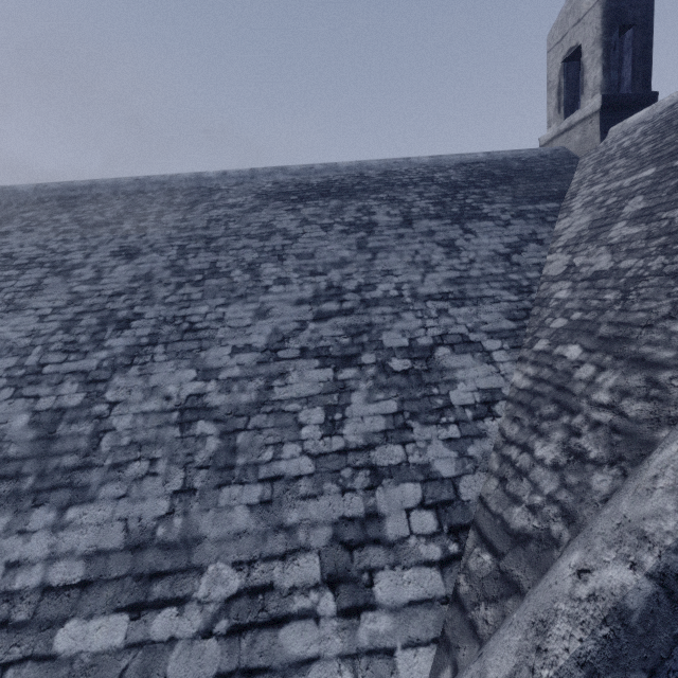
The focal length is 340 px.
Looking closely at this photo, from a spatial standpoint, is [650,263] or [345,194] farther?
[345,194]

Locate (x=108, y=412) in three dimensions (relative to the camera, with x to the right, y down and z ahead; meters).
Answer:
(-2.63, 0.84, 3.86)

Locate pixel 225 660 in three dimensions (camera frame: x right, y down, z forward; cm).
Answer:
(-86, 244, 257)

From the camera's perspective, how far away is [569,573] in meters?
2.01

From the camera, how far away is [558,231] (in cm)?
576

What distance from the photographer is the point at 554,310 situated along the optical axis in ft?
14.2

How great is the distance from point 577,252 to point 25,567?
7174mm

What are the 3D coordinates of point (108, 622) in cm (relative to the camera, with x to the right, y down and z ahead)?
(-185, 227, 272)

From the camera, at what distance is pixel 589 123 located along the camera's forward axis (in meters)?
7.43

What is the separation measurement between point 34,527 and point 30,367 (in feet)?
6.81

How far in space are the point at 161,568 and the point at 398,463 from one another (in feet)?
7.64

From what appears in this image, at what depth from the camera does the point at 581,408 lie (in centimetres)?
303

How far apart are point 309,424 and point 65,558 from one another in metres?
2.44

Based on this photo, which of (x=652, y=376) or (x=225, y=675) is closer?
(x=225, y=675)

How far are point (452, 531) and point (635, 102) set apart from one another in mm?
9444

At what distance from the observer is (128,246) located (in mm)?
5973

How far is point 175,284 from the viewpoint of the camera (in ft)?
17.1

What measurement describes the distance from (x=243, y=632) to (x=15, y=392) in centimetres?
378

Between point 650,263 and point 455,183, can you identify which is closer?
point 650,263

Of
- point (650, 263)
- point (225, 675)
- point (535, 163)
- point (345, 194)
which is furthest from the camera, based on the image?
point (535, 163)

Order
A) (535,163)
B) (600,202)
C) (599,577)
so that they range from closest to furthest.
(599,577) < (600,202) < (535,163)

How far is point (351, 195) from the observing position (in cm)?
691

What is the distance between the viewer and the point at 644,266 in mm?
3602
